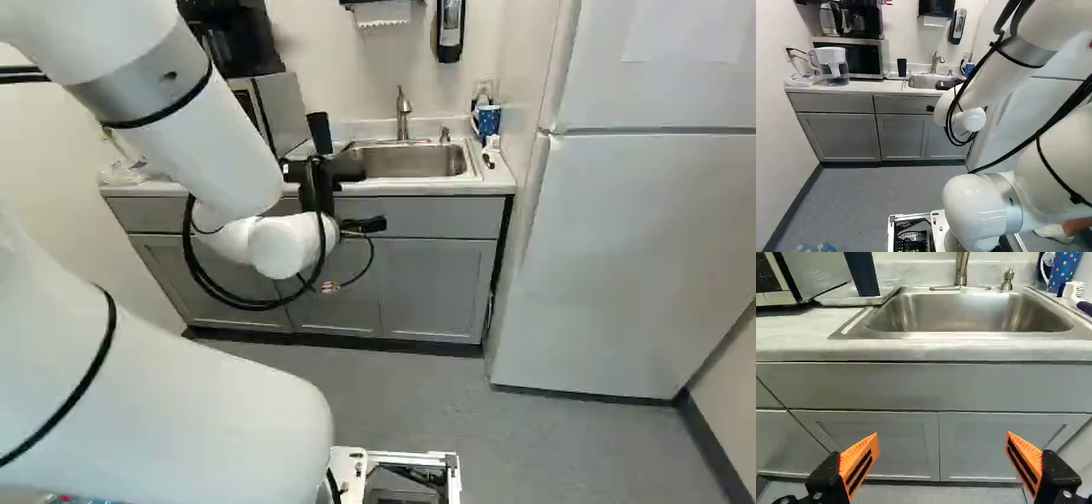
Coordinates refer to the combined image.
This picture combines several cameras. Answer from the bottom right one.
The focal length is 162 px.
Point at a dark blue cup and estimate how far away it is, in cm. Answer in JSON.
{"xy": [859, 263], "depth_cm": 47.1}
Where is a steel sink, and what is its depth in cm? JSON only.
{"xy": [967, 312], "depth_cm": 69.0}
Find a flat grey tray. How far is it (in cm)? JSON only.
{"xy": [849, 298], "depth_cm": 49.2}
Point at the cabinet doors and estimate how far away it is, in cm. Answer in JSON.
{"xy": [900, 445], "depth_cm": 62.4}
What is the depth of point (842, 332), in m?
0.365
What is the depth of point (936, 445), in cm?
61.8
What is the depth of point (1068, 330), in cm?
39.7
